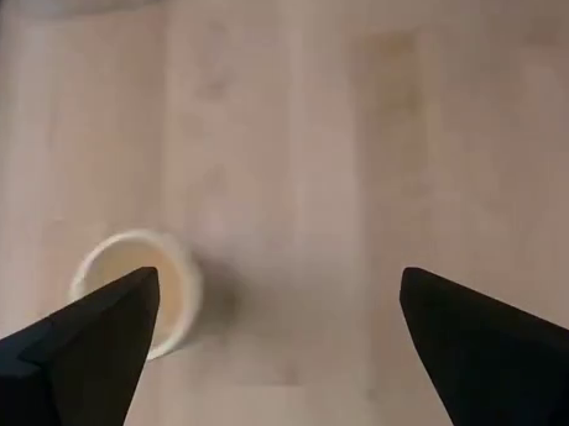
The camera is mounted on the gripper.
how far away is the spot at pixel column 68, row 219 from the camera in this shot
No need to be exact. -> 29 centimetres
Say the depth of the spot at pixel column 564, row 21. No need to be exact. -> 30 centimetres
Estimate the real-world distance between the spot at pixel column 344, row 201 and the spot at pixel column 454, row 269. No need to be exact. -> 8 centimetres
